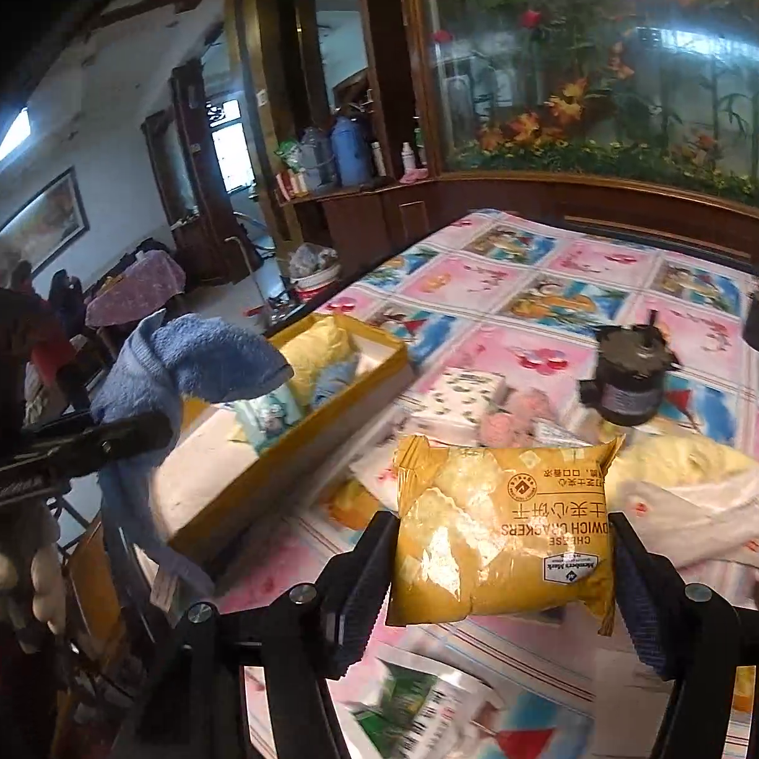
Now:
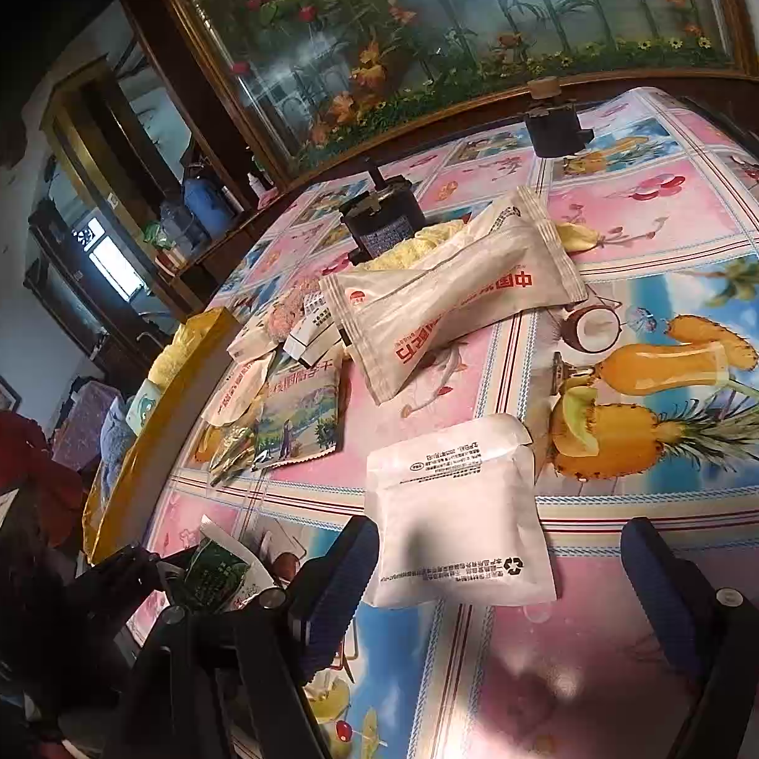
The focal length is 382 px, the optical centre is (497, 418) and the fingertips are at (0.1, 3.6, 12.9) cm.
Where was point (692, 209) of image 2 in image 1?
out of view
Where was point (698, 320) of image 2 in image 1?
out of view
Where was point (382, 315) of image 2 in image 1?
[661, 544]
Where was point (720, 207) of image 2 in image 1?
out of view
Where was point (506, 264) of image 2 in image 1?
[756, 536]
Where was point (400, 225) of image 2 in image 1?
[650, 397]
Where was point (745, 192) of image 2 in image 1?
out of view
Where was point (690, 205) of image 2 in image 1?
out of view
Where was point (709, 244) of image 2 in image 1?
out of view
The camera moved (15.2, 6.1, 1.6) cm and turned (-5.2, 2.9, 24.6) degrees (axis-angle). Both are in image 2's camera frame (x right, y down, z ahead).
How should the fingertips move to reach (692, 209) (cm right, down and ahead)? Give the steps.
Match in image 1: out of view, so can't triangulate
Depth ≈ 19.9 cm
Right of the camera ≈ 12.8 cm
Down from the camera ≈ -13.7 cm
From the fingertips = (right, down, depth) - fingertips = (12.8, -13.7, 19.9) - (0.1, 3.6, 12.9) = (12.7, -17.3, 7.0) cm
Between the fingers? no
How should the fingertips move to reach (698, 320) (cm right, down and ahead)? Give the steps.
Match in image 1: out of view, so can't triangulate
Depth ≈ 15.8 cm
Right of the camera ≈ 9.5 cm
Down from the camera ≈ -4.6 cm
From the fingertips = (right, down, depth) - fingertips = (9.5, -4.6, 15.8) - (0.1, 3.6, 12.9) = (9.4, -8.2, 2.9) cm
Between the fingers? no
